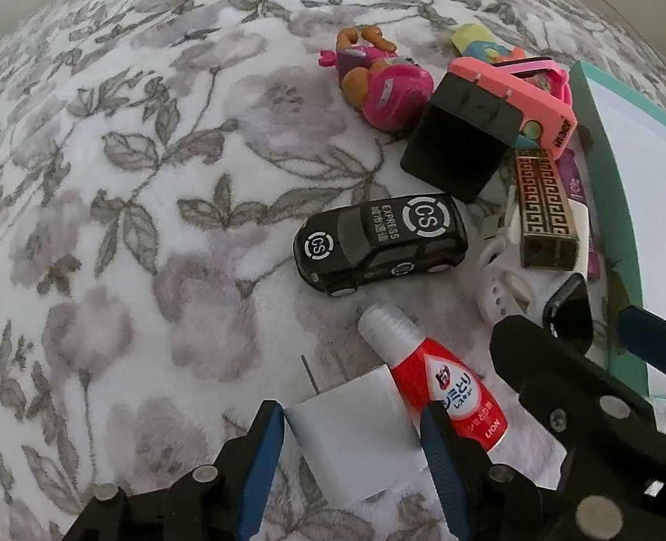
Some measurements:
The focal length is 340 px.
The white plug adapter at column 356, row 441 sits 104 millimeters from the camera.
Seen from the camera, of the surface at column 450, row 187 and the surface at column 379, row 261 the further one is the surface at column 450, row 187.
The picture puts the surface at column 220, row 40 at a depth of 200 millimeters.
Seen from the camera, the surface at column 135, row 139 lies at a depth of 175 millimeters.
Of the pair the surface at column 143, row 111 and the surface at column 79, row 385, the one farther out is the surface at column 143, row 111.
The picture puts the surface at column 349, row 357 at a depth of 142 millimeters.
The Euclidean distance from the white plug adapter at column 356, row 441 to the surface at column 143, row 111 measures 224 millimeters.
